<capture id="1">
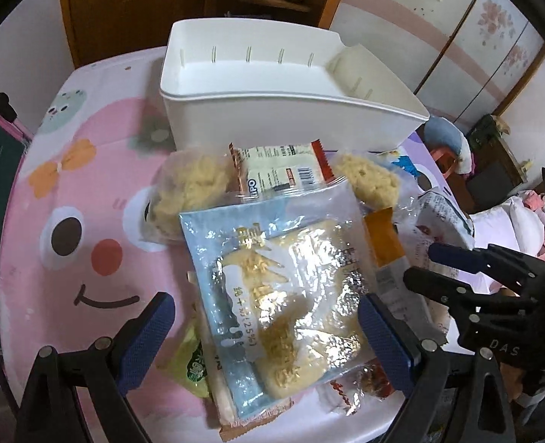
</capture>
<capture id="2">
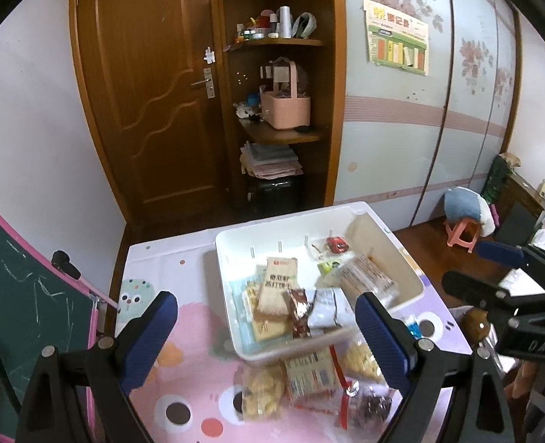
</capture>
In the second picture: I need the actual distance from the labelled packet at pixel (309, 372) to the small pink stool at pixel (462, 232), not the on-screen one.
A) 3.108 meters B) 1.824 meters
B)

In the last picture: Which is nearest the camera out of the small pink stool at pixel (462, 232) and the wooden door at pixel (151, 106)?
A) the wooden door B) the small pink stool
A)

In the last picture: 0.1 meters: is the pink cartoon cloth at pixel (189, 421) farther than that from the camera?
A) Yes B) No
A)

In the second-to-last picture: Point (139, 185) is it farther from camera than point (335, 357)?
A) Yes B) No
A)

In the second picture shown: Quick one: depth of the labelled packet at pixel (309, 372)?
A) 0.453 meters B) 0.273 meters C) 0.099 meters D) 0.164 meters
B)

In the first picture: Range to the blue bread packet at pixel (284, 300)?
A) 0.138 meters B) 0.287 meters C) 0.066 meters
A)

